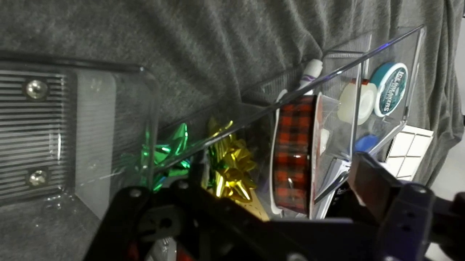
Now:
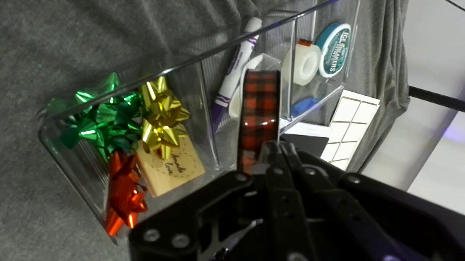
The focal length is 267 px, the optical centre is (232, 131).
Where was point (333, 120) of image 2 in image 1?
[389, 155]
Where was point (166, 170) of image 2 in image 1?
hidden
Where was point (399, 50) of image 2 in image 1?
[452, 81]
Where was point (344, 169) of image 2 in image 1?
hidden
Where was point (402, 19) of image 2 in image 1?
[455, 50]
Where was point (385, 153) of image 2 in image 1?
[442, 187]
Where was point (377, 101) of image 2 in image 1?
[431, 133]
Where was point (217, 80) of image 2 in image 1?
hidden
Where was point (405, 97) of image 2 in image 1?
[460, 127]
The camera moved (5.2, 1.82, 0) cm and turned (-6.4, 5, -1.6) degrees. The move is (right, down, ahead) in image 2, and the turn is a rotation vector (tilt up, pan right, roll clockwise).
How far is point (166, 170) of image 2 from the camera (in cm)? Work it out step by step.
In image 1: hidden, so can't triangulate
Depth by eye ≈ 21.3 cm
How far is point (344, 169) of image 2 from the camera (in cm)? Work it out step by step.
In image 1: hidden, so can't triangulate
Depth by eye ≈ 70.8 cm
